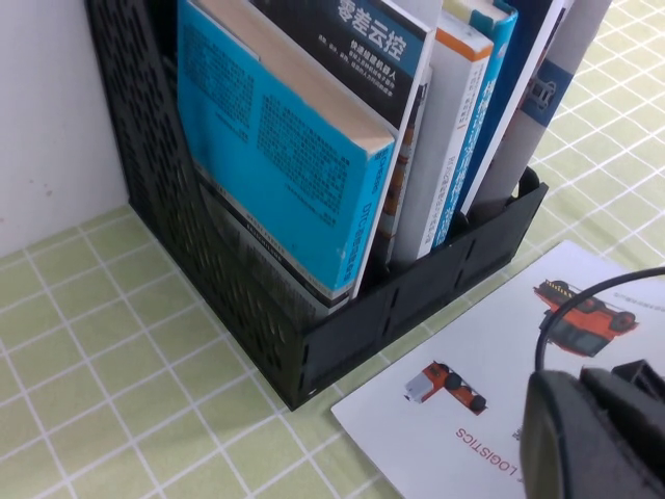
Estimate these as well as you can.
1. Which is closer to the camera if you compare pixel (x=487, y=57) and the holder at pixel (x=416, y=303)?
Pixel (x=487, y=57).
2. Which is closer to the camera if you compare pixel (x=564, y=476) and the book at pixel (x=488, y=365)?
Pixel (x=564, y=476).
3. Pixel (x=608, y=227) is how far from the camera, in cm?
64.3 centimetres.
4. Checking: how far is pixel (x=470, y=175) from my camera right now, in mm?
480 millimetres.
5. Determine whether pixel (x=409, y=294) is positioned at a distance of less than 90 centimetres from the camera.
Yes.
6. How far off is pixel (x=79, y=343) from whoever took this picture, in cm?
51.8 centimetres.
